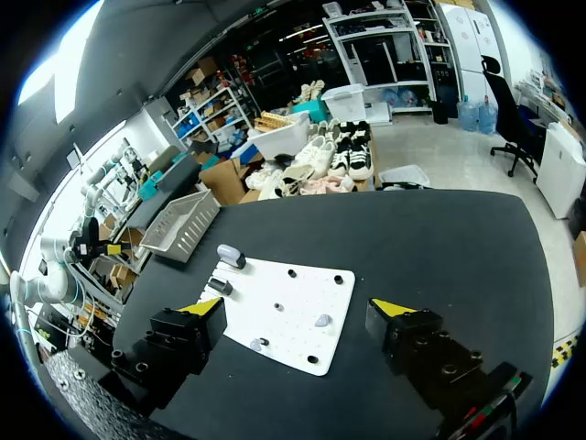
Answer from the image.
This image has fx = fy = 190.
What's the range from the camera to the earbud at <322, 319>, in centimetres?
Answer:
24.0 cm
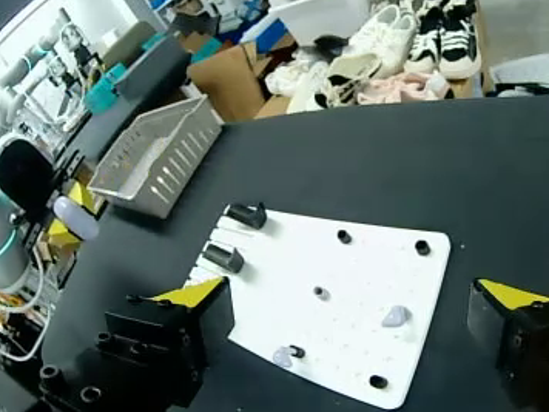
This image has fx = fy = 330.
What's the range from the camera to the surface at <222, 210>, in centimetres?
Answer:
47.7 cm
